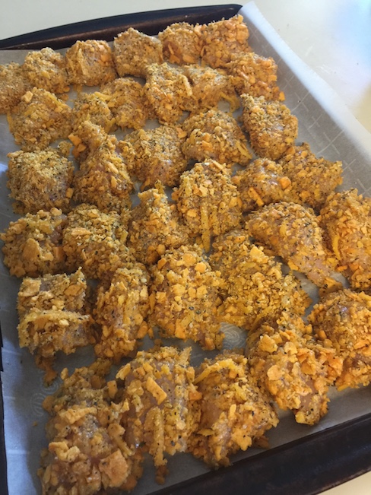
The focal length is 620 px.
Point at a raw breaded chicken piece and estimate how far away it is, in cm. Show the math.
Location: (159, 403)
Opposite edges: (159, 348), (160, 482)
Apparent size = √((160 − 159)² + (482 − 348)²) = 134 px
Actual size ≈ 6.0 cm
Depth = focal length × actual size / apparent size = 620 × 6.0 / 134 = 27.8 cm
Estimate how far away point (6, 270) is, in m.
0.328
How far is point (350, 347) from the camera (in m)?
0.305
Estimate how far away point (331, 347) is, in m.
0.310
